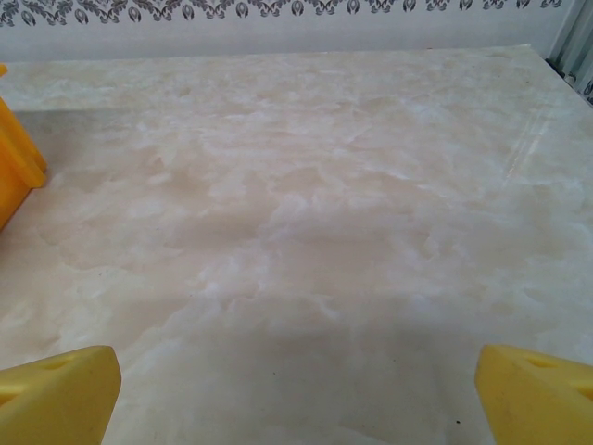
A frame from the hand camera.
The z-distance from the camera to point [453, 273] is 20.6 cm.
The distance of point [465, 47] from point [512, 216] is about 26.6 cm.
The range offset of point [465, 47] beyond point [348, 263] is 19.4 cm.
Of point [512, 216] and point [419, 21], the one farther from the camera is point [419, 21].
